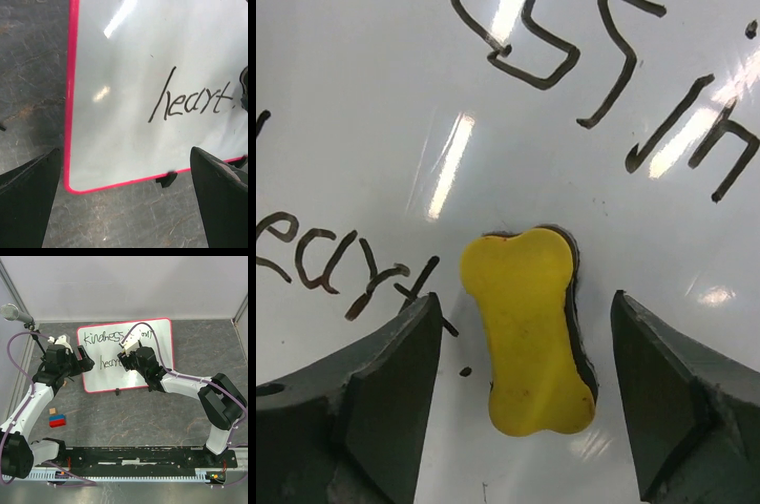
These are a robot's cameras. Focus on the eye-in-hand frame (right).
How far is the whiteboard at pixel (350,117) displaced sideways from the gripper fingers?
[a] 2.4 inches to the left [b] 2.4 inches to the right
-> [a]
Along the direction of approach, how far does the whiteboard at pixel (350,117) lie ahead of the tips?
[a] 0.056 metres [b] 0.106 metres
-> [a]
